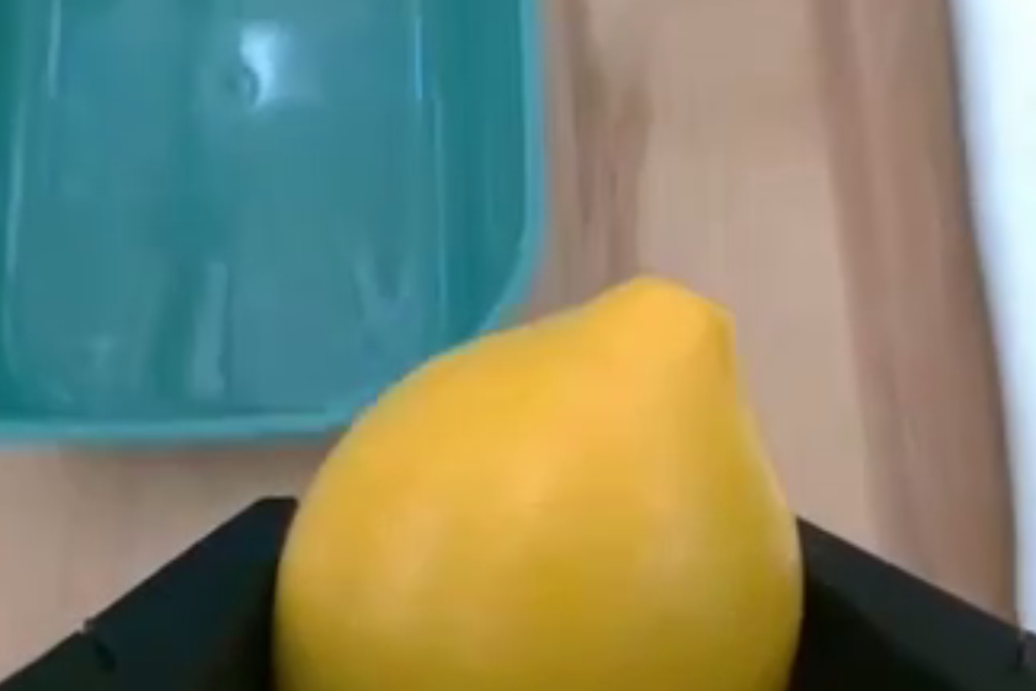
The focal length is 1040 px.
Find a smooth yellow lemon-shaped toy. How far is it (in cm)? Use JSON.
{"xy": [538, 622], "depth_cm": 6.4}
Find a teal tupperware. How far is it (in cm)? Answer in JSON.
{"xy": [196, 180], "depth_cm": 19.1}
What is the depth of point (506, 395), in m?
0.070
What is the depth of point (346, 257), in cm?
18.7
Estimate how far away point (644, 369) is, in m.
0.070
